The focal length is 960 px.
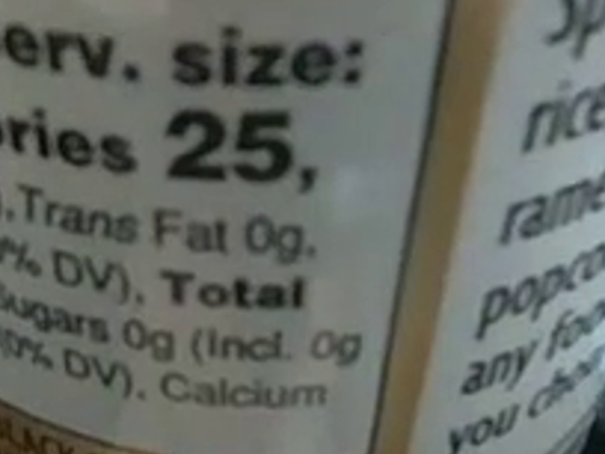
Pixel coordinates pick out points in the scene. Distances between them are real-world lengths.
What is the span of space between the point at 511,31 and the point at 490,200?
0.40 inches

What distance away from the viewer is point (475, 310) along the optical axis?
0.06 m

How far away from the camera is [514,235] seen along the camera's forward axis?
0.191ft

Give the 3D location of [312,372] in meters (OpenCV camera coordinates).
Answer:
(0.000, 0.009, 0.059)

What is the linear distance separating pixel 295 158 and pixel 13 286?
0.064 feet

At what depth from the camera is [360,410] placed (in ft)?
0.20

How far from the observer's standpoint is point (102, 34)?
0.05 meters

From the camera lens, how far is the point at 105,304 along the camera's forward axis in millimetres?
56

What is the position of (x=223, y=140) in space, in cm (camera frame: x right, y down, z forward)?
(-0.4, -0.4, 5.0)

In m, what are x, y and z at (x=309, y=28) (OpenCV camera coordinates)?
(0.000, -0.010, 0.047)

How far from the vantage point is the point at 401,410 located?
6.3 centimetres

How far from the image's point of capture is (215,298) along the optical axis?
0.06 metres

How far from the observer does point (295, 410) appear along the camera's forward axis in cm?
6.1

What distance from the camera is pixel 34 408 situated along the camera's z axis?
0.06 metres

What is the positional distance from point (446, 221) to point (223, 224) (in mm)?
13
